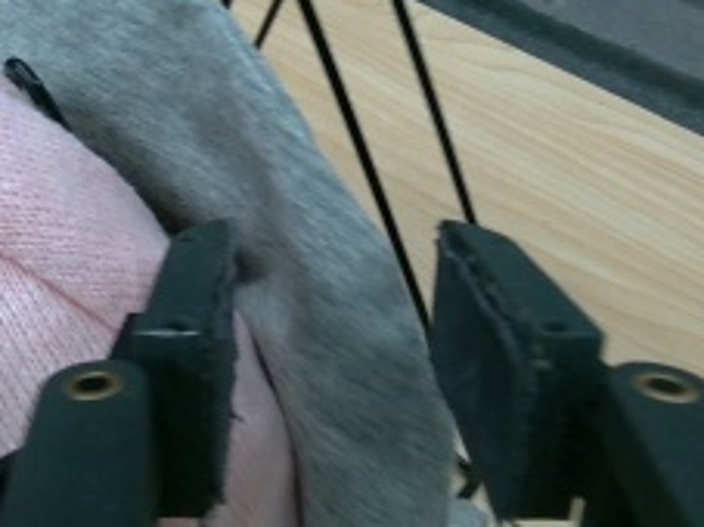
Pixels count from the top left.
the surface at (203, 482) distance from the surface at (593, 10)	1479 mm
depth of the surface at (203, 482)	75 mm
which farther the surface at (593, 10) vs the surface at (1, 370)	The surface at (593, 10)
